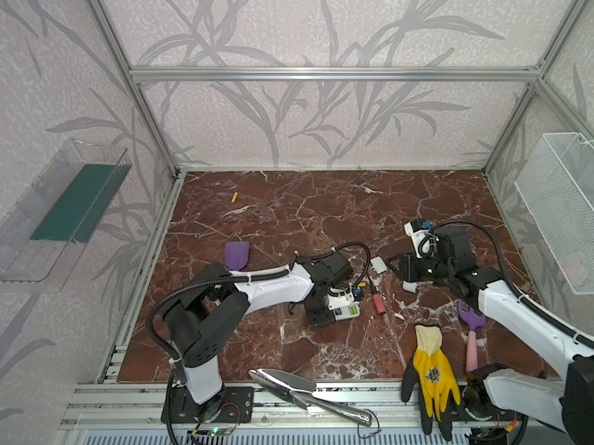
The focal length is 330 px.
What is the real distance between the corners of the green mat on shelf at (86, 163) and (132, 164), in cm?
12.9
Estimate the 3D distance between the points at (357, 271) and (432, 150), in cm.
56.8
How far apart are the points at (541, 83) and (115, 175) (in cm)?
116.4
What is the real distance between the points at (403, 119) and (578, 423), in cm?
90.4
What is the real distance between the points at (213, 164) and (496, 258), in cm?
104.0
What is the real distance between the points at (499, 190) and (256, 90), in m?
0.95
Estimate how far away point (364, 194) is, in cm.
117.8
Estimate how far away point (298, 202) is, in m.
1.15
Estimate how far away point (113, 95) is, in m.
0.94
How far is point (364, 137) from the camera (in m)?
1.19
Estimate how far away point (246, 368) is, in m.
0.81
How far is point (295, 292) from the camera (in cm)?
61.4
